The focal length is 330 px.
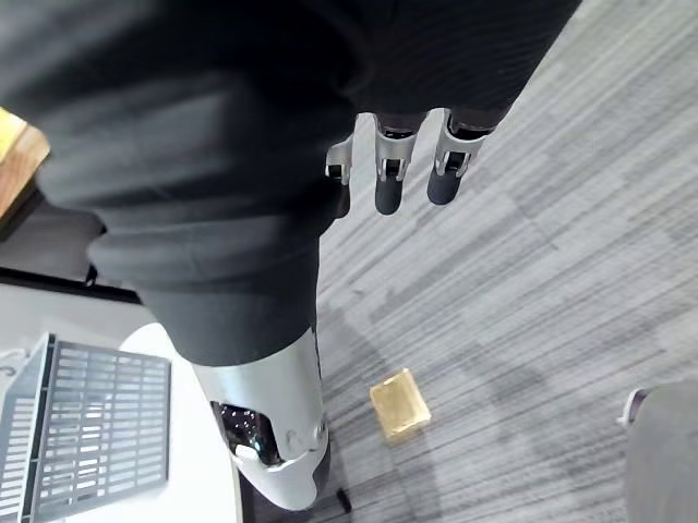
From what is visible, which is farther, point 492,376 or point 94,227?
point 94,227

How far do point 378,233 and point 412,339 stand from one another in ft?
1.02

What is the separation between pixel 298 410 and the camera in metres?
0.07

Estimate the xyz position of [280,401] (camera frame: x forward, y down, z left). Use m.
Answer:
(0.072, 0.028, 0.013)

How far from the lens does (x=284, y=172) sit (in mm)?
52

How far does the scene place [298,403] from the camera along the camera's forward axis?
7.5 cm

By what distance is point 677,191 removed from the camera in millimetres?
549

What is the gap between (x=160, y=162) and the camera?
4.6 cm

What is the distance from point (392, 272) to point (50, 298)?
1219 mm

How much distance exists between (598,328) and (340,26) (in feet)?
2.29

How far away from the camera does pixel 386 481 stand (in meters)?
0.75

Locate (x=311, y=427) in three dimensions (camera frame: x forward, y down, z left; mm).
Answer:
(80, 37, 7)

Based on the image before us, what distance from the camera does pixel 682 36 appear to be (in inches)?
23.23

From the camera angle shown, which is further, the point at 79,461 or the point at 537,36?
the point at 79,461

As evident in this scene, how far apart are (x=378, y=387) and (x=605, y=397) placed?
1.457 feet

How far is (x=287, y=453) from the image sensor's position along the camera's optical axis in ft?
0.25

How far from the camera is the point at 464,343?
71.1 cm

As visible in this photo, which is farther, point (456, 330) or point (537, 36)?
point (456, 330)

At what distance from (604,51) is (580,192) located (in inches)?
12.14

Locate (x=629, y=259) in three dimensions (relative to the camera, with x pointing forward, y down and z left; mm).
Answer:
(568, -24, -493)

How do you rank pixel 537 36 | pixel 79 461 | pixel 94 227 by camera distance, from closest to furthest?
pixel 537 36, pixel 79 461, pixel 94 227

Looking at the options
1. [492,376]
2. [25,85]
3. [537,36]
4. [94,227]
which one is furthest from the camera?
[94,227]
